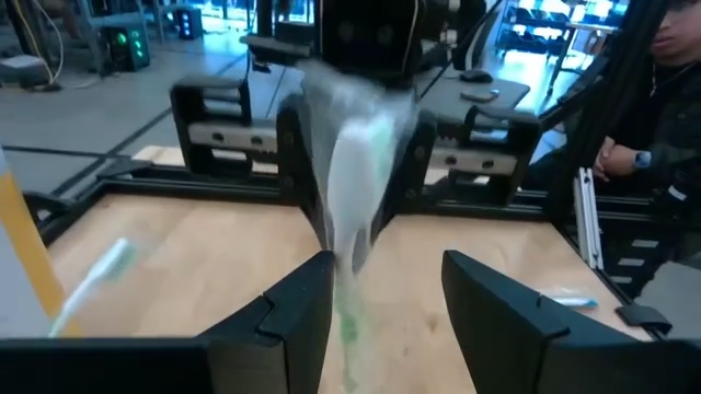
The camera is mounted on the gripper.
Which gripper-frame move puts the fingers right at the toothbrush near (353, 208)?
Left 1.0 cm, up 1.4 cm, forward 1.0 cm
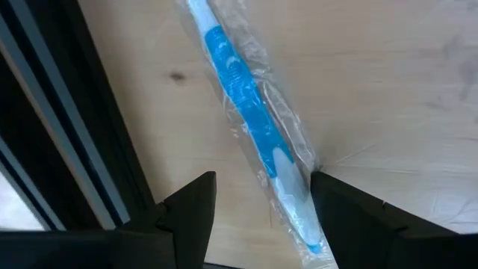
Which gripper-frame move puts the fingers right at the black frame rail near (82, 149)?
Left 8.9 cm, up 0.9 cm, forward 1.3 cm
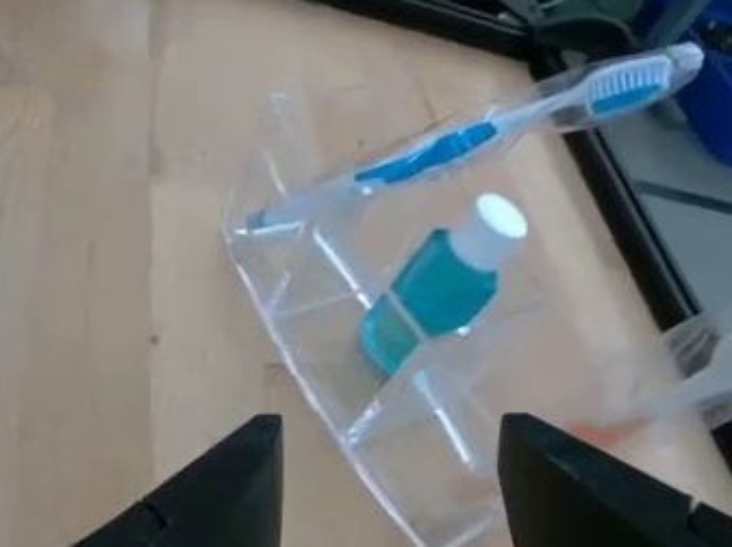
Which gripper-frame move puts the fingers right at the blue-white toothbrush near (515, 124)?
Right 6.4 cm, up 3.2 cm, forward 18.4 cm
